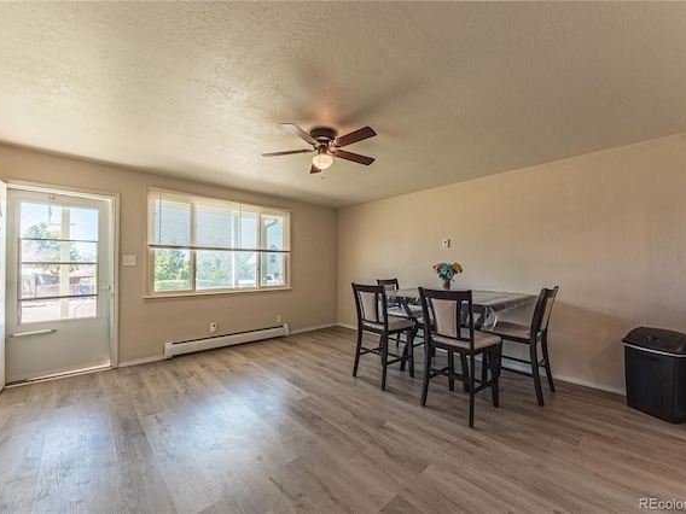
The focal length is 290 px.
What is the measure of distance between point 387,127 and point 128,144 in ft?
8.13

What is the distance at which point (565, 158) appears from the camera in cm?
330

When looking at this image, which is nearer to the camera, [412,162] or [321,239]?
[412,162]

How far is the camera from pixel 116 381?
9.79 ft

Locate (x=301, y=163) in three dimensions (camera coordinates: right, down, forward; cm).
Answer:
(-49, -108, 334)

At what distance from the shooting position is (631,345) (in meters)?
2.62

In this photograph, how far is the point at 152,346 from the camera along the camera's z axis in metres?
3.66

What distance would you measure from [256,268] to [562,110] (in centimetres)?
420

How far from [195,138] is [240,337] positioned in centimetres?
294

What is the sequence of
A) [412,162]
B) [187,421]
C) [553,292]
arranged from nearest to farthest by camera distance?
[187,421]
[553,292]
[412,162]

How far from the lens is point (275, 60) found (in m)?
1.67

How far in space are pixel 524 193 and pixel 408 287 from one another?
2.05 m

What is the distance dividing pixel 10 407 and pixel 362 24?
13.1ft

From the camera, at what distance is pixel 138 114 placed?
2.20 meters

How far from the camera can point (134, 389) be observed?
9.29 feet

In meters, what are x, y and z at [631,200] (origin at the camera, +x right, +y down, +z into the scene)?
(2.78, -0.55, 2.97)

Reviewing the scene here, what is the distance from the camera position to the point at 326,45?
1.56 metres

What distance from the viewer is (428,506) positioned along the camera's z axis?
5.04 ft

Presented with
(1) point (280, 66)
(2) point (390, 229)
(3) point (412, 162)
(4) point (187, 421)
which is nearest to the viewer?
(1) point (280, 66)

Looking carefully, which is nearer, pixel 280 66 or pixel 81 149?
pixel 280 66

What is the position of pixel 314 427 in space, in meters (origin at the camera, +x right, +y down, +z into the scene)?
(-0.23, 1.31, 2.23)

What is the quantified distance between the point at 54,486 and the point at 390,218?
4686 millimetres
